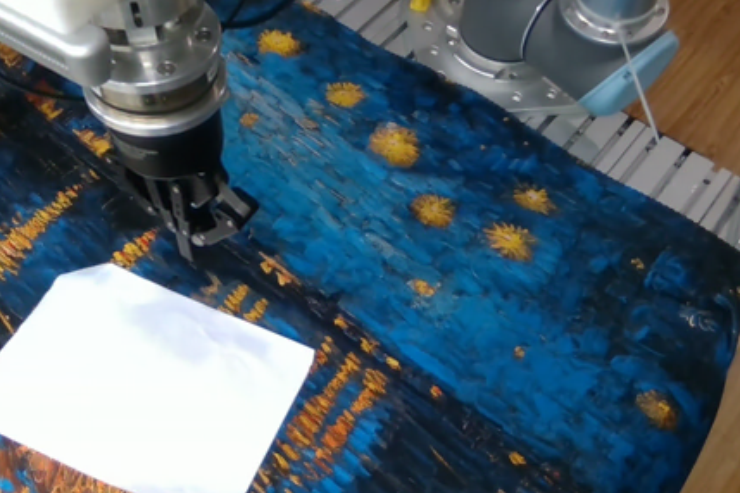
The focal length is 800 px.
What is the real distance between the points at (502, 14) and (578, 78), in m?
0.12
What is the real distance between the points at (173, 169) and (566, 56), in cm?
53.9
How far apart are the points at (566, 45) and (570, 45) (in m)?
0.006
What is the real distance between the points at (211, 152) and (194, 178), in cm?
2.6
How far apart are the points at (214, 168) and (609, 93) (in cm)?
51.6
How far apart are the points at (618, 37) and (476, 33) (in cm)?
20.3
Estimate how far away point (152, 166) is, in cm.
51.5
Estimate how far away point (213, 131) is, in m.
0.52
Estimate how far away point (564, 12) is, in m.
0.85
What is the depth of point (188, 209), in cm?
57.7
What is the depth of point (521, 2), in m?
0.91
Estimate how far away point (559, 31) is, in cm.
87.2
